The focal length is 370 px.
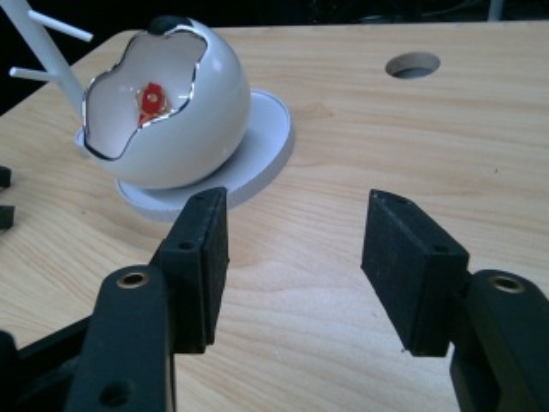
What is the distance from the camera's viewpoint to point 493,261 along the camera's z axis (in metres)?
0.210

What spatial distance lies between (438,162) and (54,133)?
0.441m

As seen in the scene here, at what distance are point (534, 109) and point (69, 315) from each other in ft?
1.226

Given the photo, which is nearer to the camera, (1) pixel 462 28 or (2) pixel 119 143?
(2) pixel 119 143

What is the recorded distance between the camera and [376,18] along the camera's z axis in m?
1.863

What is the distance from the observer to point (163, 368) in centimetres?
5.1

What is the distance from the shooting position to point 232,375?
203 millimetres

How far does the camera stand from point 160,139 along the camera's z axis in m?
0.235

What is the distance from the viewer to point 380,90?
347 millimetres

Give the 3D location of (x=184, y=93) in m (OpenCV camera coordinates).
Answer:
(-0.082, -0.102, 0.337)

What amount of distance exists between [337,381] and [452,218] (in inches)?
4.85

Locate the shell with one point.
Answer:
(170, 103)

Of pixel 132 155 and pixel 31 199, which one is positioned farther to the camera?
pixel 31 199

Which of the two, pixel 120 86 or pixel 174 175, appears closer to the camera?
pixel 174 175

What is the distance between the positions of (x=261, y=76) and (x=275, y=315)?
0.291 meters

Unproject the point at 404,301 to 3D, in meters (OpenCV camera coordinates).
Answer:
(0.029, 0.022, 0.085)

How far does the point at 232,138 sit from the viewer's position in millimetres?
267

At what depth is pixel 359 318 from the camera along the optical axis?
207mm
